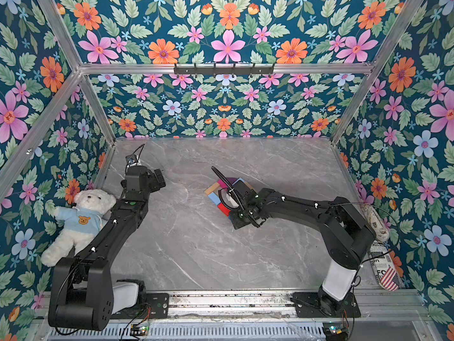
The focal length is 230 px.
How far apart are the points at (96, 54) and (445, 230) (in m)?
1.320
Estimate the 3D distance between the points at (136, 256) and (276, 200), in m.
0.562
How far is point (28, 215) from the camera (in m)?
0.730
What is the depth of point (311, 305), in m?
0.729
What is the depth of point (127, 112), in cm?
113.8
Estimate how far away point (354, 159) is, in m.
1.110
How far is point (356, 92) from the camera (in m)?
1.048
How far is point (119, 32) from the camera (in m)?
0.852
